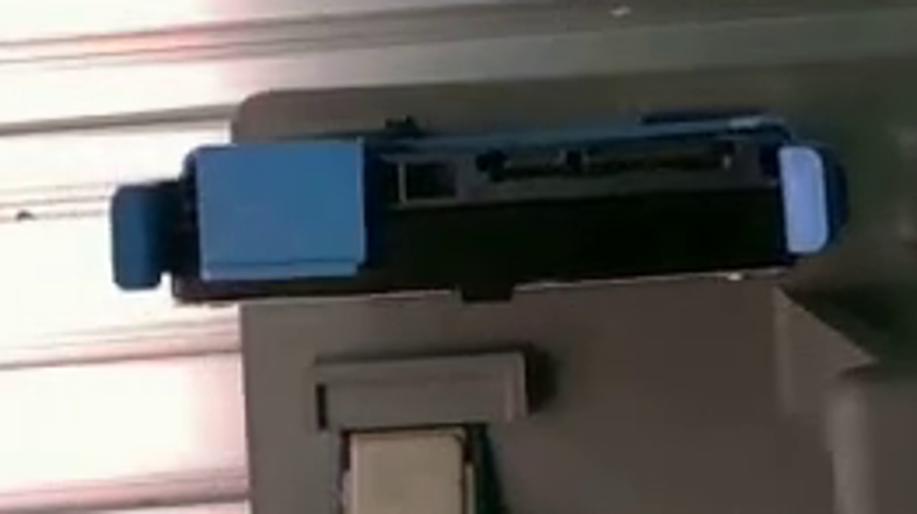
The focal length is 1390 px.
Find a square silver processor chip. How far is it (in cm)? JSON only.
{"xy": [407, 480], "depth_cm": 35.8}
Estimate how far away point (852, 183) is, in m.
0.374
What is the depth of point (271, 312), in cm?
36.7
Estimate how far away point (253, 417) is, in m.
0.366
